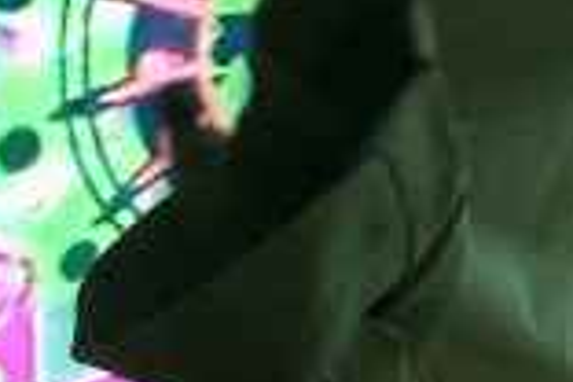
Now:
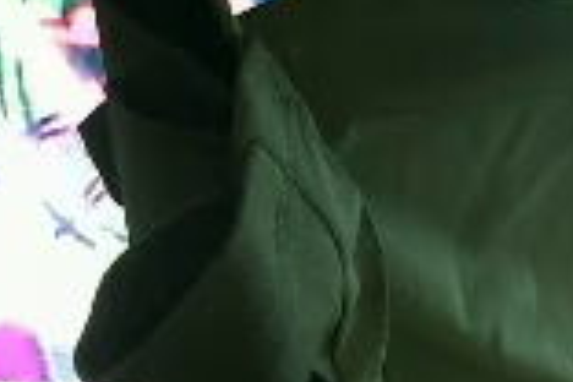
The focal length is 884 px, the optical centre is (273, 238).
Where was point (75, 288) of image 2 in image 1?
hidden
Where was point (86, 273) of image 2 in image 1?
hidden
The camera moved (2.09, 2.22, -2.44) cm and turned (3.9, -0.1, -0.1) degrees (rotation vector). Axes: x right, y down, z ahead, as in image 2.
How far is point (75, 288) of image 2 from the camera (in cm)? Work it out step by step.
Same point in image 1: hidden, so can't triangulate
Depth by eye ≈ 25.5 cm
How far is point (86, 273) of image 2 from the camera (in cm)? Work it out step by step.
Same point in image 1: hidden, so can't triangulate
Depth by eye ≈ 25.6 cm
